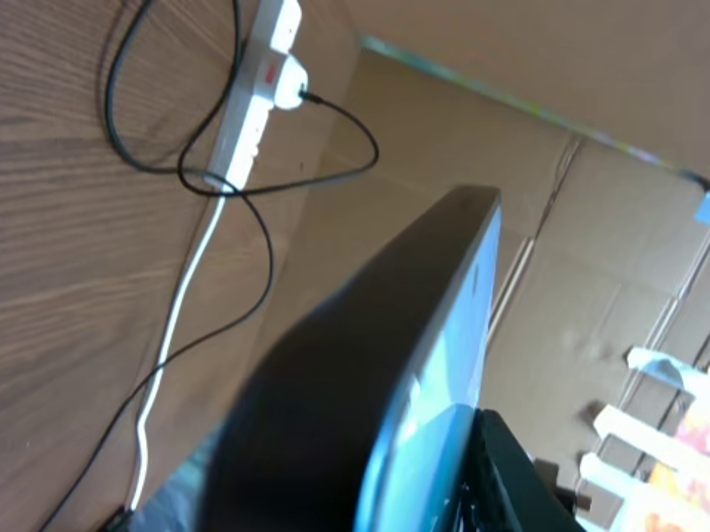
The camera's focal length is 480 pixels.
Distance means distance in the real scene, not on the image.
Now find how far the point at (19,429) is from the point at (147,59).

297 millimeters

Please tell me the depth of the point at (343,235) as seen from the camera.

978 millimeters

Identify whichever of the point at (443,92) and the point at (19,429) lies farther from the camera.

the point at (443,92)

Tell me the distance from the camera to the point at (200,127).

461 millimeters

Please give distance of the point at (627,392) from the point at (548,195).

436 millimeters

Need depth of the point at (548,195) from the camera.

902 millimeters

Taking depth into account, what's the distance between the point at (443,92) and the point at (343,235)?

337 millimeters

